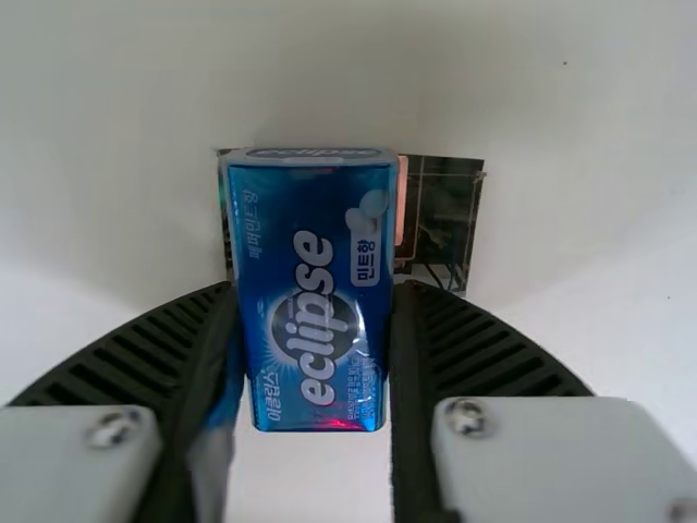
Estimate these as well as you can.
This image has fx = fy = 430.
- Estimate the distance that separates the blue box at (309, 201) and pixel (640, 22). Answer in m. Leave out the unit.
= 0.087
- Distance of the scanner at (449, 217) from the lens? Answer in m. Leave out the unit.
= 0.115
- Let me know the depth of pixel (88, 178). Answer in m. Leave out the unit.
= 0.110
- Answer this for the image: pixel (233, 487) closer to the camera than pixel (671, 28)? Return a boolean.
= False
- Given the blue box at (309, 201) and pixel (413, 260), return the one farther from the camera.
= pixel (413, 260)
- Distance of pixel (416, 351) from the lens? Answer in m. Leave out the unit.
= 0.091
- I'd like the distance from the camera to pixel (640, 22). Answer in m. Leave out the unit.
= 0.098
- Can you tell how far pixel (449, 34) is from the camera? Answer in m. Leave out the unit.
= 0.098
